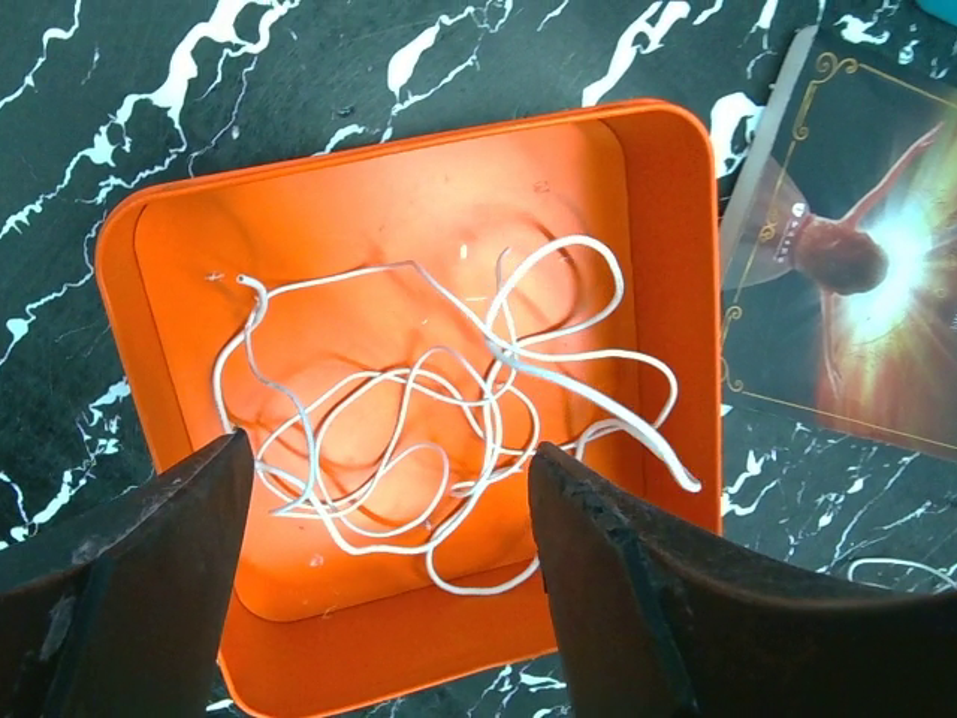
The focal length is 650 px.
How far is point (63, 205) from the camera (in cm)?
21.9
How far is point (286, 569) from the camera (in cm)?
26.9
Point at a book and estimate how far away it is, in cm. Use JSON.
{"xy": [879, 228], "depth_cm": 26.3}
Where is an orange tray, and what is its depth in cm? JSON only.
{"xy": [347, 634], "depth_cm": 26.4}
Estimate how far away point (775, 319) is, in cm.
26.3
